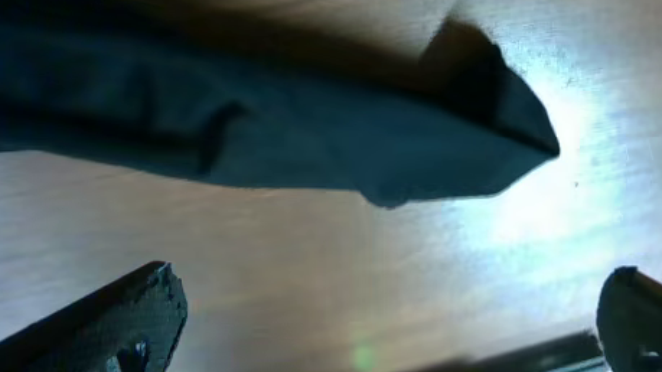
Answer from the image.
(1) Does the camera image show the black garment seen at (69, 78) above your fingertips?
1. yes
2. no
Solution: 1. yes
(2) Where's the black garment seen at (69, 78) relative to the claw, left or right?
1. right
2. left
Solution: 2. left
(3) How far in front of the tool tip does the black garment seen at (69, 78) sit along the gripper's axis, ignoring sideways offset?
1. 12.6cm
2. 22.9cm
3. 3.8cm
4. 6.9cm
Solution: 1. 12.6cm
